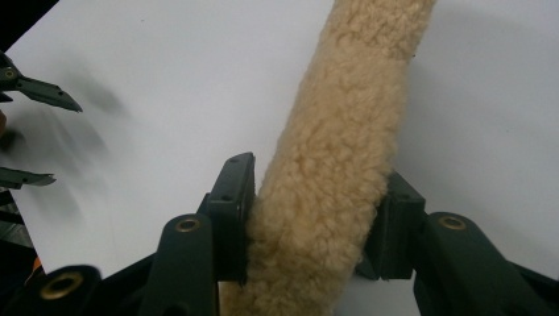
I want to know how far the point at column 178, row 84 is from the camera. Measure in cm. Answer in JSON.
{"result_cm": 26.0}
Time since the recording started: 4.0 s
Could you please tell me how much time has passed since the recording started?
4.0 seconds.
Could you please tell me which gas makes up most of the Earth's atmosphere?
Nitrogen.
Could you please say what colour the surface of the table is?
The table surface is white or pale grey.
Can you tell how much farther the camera is from the point at column 547, row 140 than from the fleece near column 330, row 165 (cm)? Answer in JSON.
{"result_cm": 8.6}
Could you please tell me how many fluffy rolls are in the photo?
There is one fluffy roll.
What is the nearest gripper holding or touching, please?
A fluffy, tan cylindrical object.
camera distance: the point at column 243, row 275 less than the point at column 90, row 80? Answer in JSON.
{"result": true}
